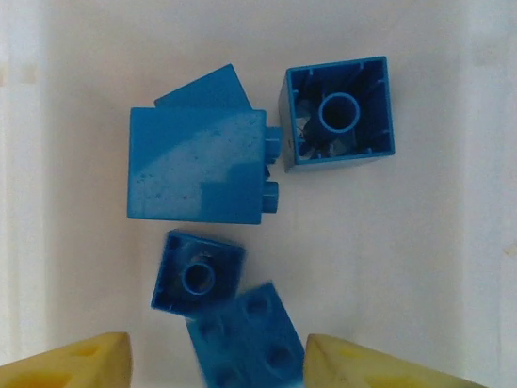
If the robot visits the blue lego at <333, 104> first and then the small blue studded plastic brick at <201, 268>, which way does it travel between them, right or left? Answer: left
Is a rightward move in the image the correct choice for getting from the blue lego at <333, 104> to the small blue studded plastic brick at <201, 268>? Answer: no
